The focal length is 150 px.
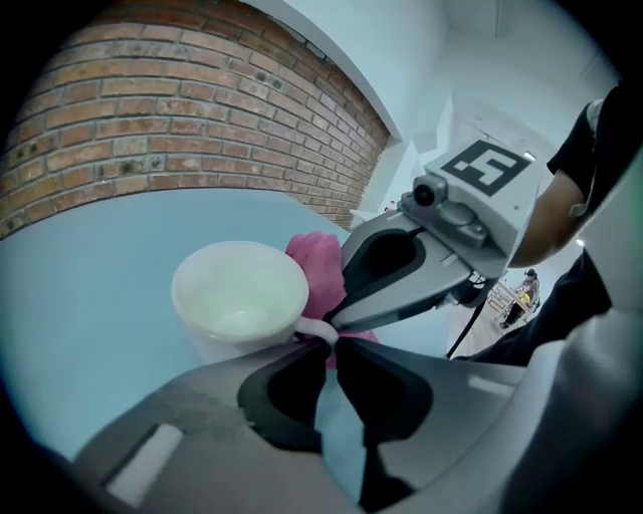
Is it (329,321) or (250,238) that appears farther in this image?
(250,238)

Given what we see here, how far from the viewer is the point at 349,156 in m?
0.852

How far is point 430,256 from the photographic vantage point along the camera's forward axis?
87 mm

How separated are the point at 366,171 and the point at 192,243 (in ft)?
4.069

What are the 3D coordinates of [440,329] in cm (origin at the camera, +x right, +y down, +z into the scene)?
(23.8, 14.3, 25.0)

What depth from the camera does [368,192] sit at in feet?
4.067

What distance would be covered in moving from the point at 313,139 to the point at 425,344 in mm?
866

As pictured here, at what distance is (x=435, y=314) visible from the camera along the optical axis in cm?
28.9

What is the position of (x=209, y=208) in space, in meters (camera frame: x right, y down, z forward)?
(-0.297, -0.135, 0.327)

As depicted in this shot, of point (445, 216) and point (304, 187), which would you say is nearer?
point (445, 216)

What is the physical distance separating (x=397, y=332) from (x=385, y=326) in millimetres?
23

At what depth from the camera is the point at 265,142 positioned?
48.3cm

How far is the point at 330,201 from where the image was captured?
1.004m

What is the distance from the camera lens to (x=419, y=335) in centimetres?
22.2

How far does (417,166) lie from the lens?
1.314 m

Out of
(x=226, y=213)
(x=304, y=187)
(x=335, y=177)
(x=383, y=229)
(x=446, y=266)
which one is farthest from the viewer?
(x=335, y=177)

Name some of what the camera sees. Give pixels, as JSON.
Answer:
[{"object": "mug", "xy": [242, 292]}]

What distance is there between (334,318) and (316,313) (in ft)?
0.038
